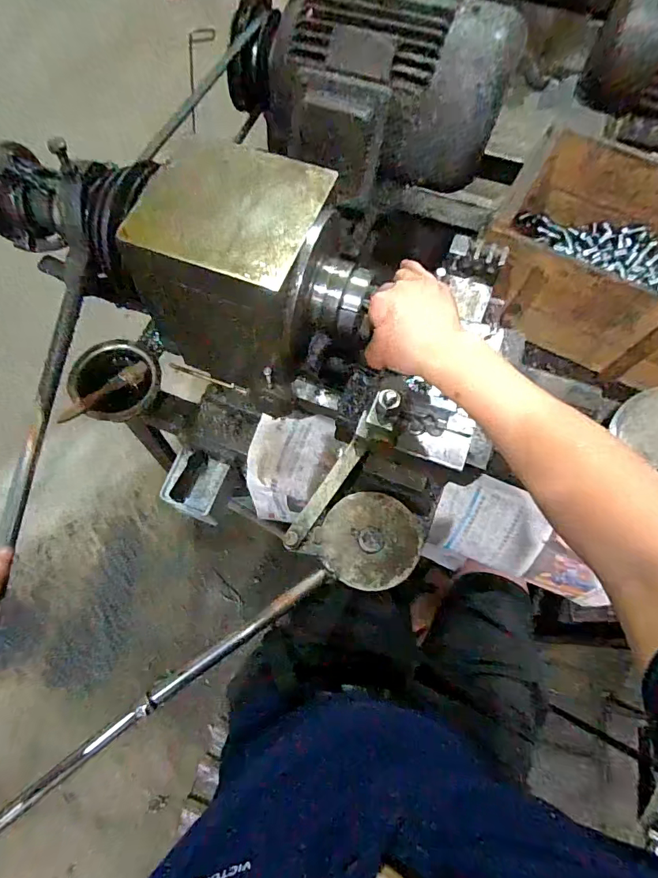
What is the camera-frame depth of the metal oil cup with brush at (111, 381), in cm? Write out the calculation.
Edges: (67, 381), (161, 381)
Real size parallel to the image plane ≈ 14.2 cm
Size in the image = 161 - 67 = 94 px
Focal length ≈ 440 px
Distance from the camera = focal length · real size / size in the image = 440 · 14.2 / 94 = 66.5 cm
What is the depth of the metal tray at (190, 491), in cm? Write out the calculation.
Edges: (208, 456), (184, 515)
Real size parallel to the image plane ≈ 10.4 cm
Size in the image = √((208 - 184)² + (515 - 456)²) = 64 px
Distance from the camera = focal length · real size / size in the image = 440 · 10.4 / 64 = 71.5 cm
